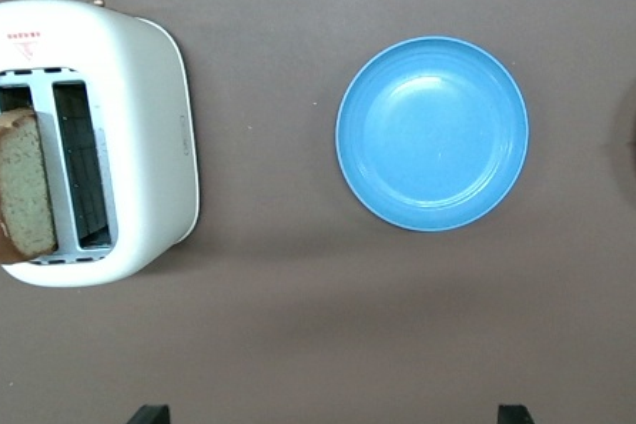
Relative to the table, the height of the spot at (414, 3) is 0.0 centimetres.
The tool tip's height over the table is 44.2 centimetres.
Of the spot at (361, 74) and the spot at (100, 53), the spot at (361, 74) is lower.
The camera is 59.1 centimetres above the table.
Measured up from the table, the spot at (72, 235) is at 16.0 centimetres.
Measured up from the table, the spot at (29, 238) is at 19.3 centimetres.
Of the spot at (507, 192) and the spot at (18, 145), the spot at (18, 145) is higher.
